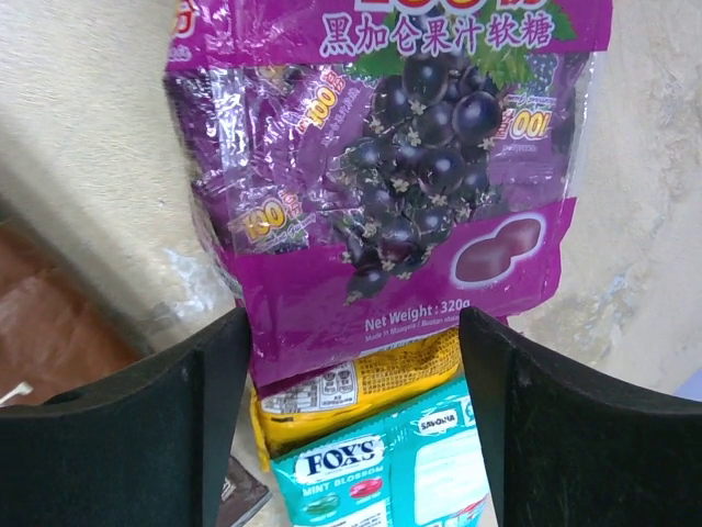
- the spot at (670, 457) depth (from camera): 2.0 inches
- depth of the spot at (682, 188): 10.5 inches
- camera depth of the spot at (59, 348): 5.3 inches
